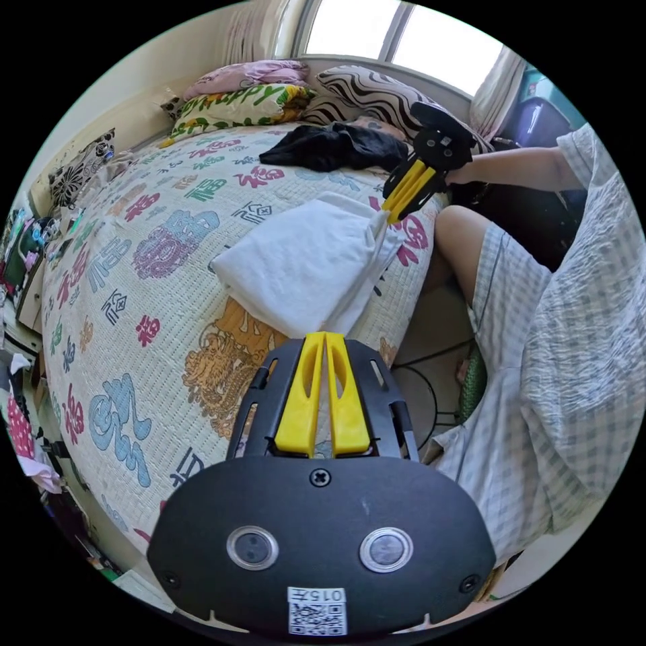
| estimated depth of the point at x=314, y=174 | 0.351 m |
| estimated depth of the point at x=229, y=423 | 0.175 m |
| estimated depth of the point at x=286, y=224 | 0.224 m |
| estimated depth of the point at x=258, y=205 | 0.290 m |
| estimated depth of the point at x=410, y=253 | 0.313 m |
